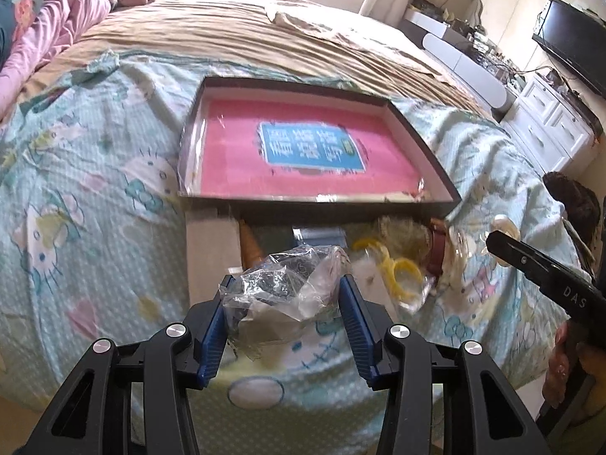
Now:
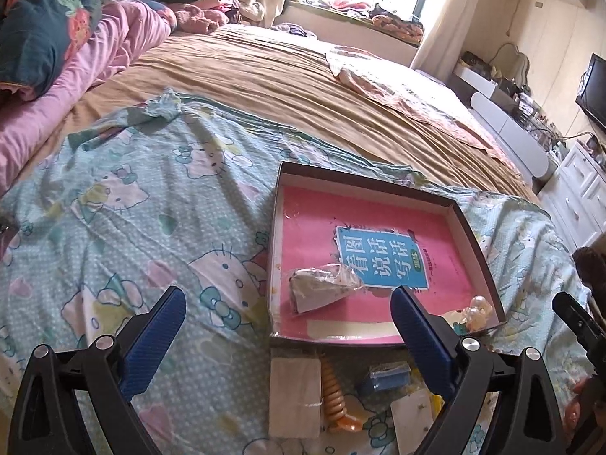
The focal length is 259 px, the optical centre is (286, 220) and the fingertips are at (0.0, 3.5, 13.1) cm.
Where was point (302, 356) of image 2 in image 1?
[218, 218]
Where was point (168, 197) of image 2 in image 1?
[105, 126]
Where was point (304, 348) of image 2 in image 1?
[219, 209]
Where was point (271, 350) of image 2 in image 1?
[186, 217]
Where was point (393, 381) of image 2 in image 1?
[325, 243]
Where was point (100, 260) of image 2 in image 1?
[44, 184]
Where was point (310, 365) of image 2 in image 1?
[227, 225]
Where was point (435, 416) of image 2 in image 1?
[391, 293]
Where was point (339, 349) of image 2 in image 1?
[259, 211]
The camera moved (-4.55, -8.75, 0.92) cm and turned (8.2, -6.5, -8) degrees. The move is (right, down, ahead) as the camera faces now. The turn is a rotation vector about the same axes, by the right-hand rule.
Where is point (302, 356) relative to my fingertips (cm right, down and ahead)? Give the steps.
Match in image 1: (218, 218)
Lens distortion: too large to triangulate
Estimated depth ≈ 18.4 cm
Right of the camera ≈ 1.3 cm
Down from the camera ≈ 10.8 cm
From the fingertips = (right, down, depth) - fingertips = (1.3, 10.8, 18.4) - (0.0, 3.5, 13.1) = (1.3, 7.3, 5.3) cm
Would the fingertips close on that exact spot? no
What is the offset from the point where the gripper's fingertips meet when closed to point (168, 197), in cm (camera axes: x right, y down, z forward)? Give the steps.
Match in image 1: (105, 126)
Lens distortion: too large to triangulate
Estimated depth ≈ 30.5 cm
Right of the camera ≈ -15.0 cm
Down from the camera ≈ -2.9 cm
From the fingertips = (right, down, depth) - fingertips = (-15.0, -2.9, 30.5) - (0.0, 3.5, 13.1) = (-15.0, -6.4, 17.4) cm
Would the fingertips close on that exact spot? no
